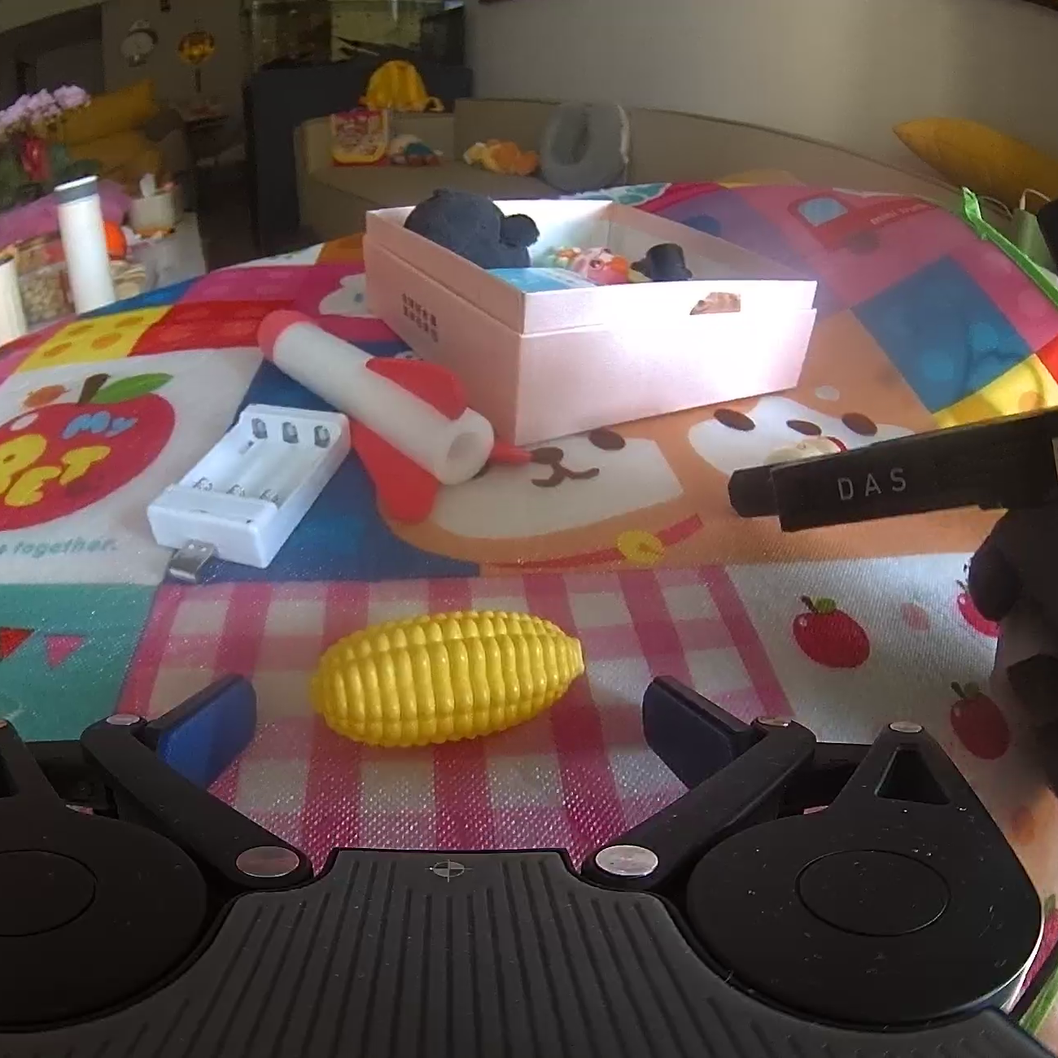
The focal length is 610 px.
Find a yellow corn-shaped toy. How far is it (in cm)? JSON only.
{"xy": [446, 677], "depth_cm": 13.1}
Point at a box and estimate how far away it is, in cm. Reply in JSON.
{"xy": [546, 365], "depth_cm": 22.9}
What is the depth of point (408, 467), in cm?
22.4
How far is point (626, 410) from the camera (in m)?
0.262
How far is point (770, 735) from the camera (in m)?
0.087
